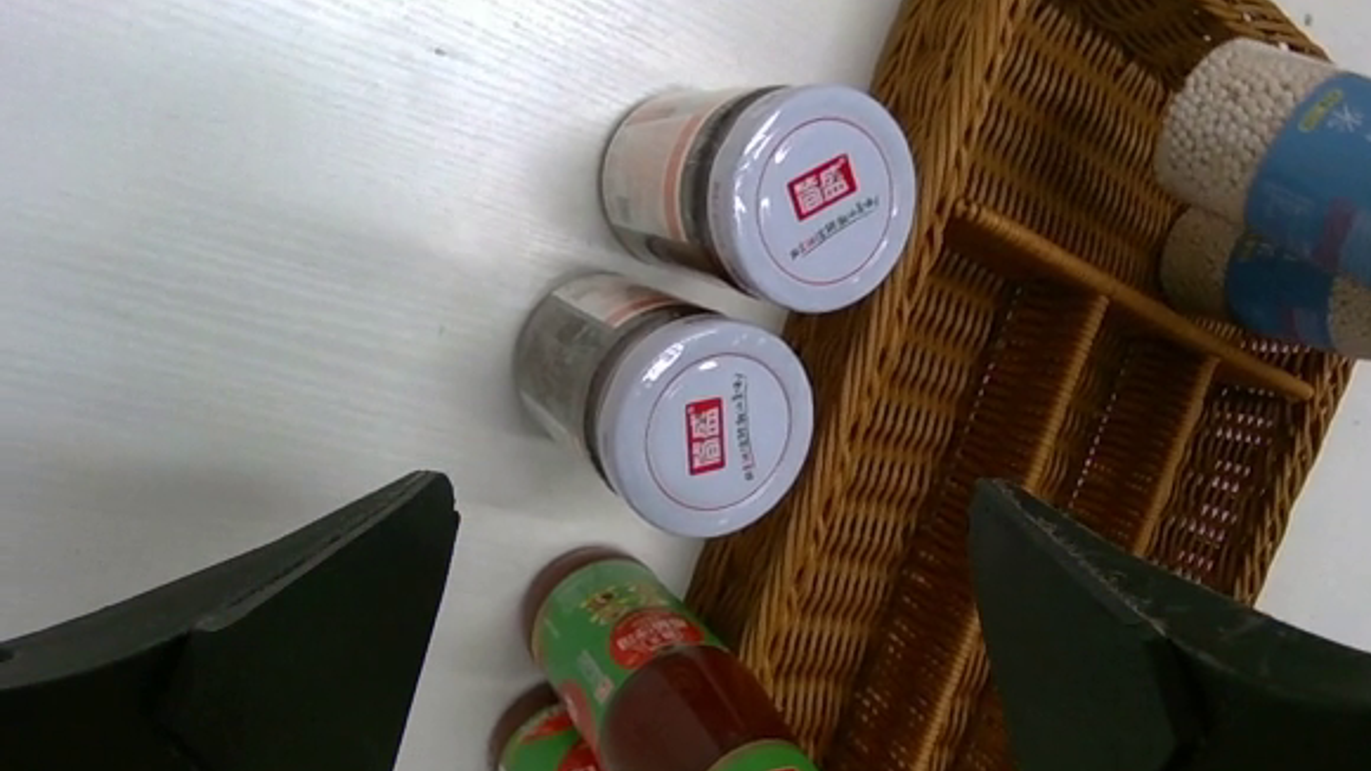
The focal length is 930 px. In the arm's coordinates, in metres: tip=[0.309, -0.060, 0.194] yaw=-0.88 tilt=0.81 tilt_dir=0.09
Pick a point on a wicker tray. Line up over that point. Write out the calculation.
Wicker tray: pixel (1017, 351)
Going straight down, the gripper lands at: (438, 330)
Error right in the picture: about 0.230 m
Error up in the picture: about -0.024 m
Picture right, in the arm's axes = (cos(yaw), sin(yaw)) = (cos(-0.88), sin(-0.88)) = (0.637, -0.771)
Picture up, in the arm's axes = (-sin(yaw), cos(yaw)) = (0.771, 0.637)
Move = error right * picture right + error up * picture up = 0.230 * (0.637, -0.771) + (-0.024) * (0.771, 0.637) = (0.128, -0.193) m
New position = tip + move = (0.309, -0.060) + (0.128, -0.193) = (0.437, -0.253) m
Length of the move = sqrt(0.128^2 + (-0.193)^2) = 0.232 m
Lined up before moving (within 0.02 m)? 0.232 >= 0.02, so no
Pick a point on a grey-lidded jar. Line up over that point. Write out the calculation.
Grey-lidded jar: pixel (774, 190)
Going straight down, the gripper lands at: (438, 330)
Error right in the picture: about 0.067 m
Error up in the picture: about 0.046 m
Picture right, in the arm's axes = (cos(yaw), sin(yaw)) = (cos(-0.88), sin(-0.88)) = (0.637, -0.771)
Picture up, in the arm's axes = (-sin(yaw), cos(yaw)) = (0.771, 0.637)
Move = error right * picture right + error up * picture up = 0.067 * (0.637, -0.771) + 0.046 * (0.771, 0.637) = (0.078, -0.022) m
New position = tip + move = (0.309, -0.060) + (0.078, -0.022) = (0.387, -0.082) m
Length of the move = sqrt(0.078^2 + (-0.022)^2) = 0.081 m
Lined up before moving (within 0.02 m)? 0.081 >= 0.02, so no
